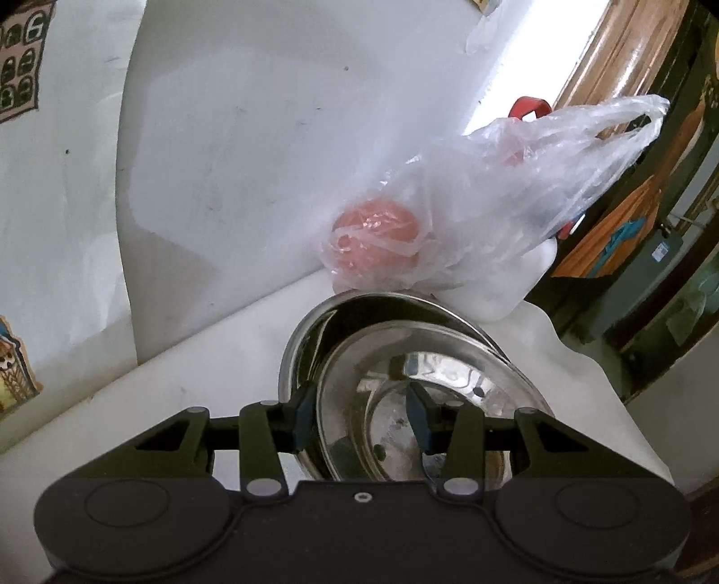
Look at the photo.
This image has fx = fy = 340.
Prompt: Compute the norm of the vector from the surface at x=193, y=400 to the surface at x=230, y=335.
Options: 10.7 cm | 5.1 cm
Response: 5.1 cm

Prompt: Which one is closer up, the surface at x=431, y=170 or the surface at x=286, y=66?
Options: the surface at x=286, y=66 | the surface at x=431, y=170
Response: the surface at x=286, y=66

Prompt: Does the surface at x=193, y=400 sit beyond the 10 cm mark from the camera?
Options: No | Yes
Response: Yes

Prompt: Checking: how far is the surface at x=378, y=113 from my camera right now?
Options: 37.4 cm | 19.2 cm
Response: 19.2 cm

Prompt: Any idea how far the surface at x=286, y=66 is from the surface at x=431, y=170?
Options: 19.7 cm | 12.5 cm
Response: 12.5 cm

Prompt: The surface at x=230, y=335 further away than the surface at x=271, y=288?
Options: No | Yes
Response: No

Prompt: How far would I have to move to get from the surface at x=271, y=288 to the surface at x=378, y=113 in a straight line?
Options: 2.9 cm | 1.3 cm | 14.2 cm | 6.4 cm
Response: 14.2 cm

